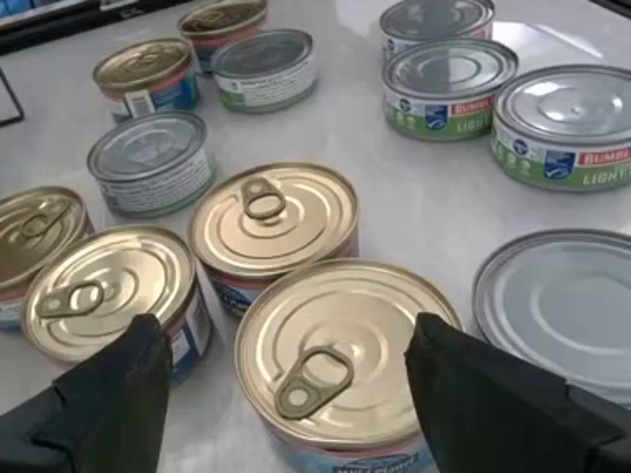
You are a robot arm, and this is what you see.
Query: If a curtain were drawn across the photo starting from the right edge, would the silver-lidded tin at (150, 160) be hidden before the centre is?
a. no
b. yes
Result: a
Query: Cropping away the half of the image with the silver tin at (591, 302), which half would be kept, right or left?
a. left
b. right
Result: a
